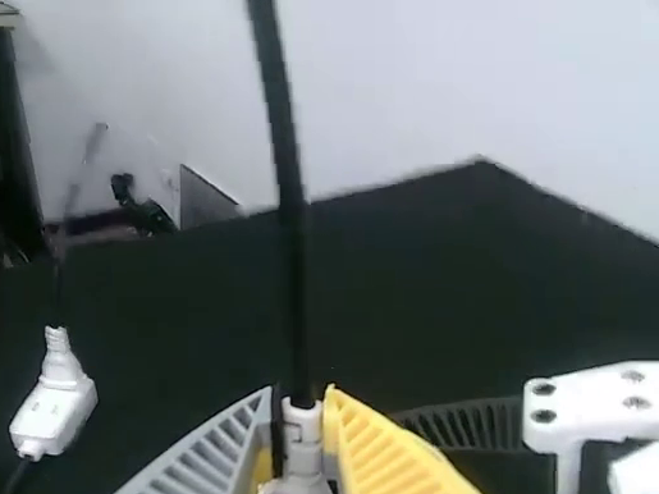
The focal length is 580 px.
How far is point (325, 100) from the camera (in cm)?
93.5
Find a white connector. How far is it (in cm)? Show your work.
Position in the image: (54, 412)
Endpoints: (36, 460), (74, 355)
Apparent size = sqrt((74 - 36)^2 + (460 - 355)^2) = 112 px
True size ≈ 6.2 cm
Depth = focal length * true size / apparent size = 580 * 6.2 / 112 = 32.1 cm
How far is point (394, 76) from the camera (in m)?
0.818
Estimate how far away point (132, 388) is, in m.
0.391
